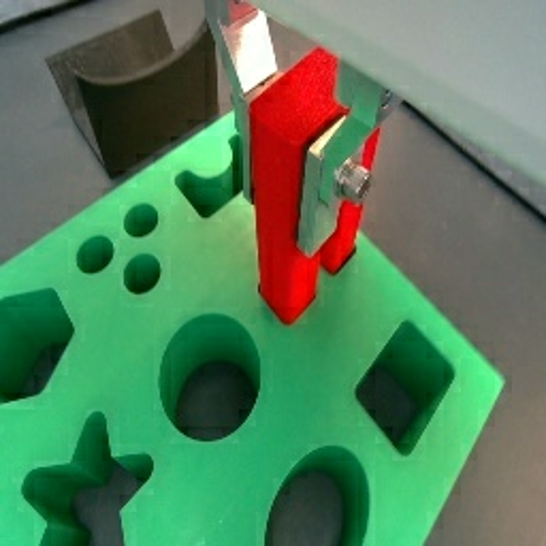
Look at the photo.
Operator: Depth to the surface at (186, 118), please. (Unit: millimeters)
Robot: Around 321 millimeters.
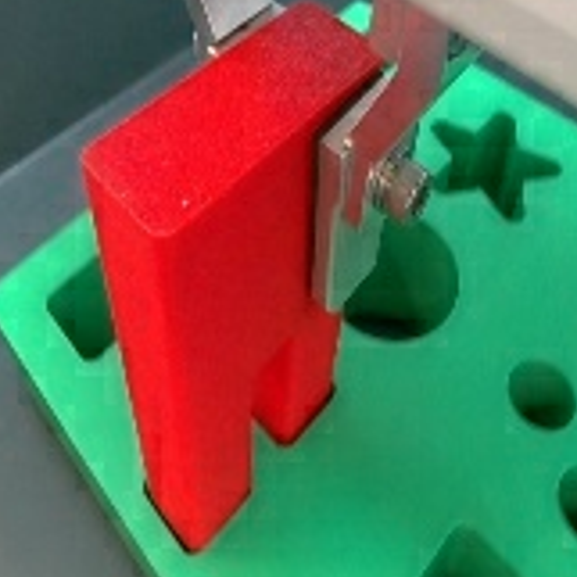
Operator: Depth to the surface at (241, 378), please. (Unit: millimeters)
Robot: Around 137 millimeters.
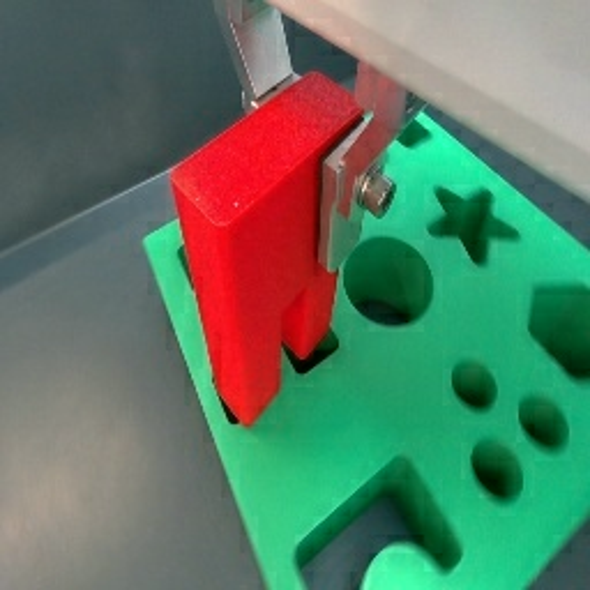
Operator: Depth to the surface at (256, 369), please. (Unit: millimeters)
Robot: Around 151 millimeters.
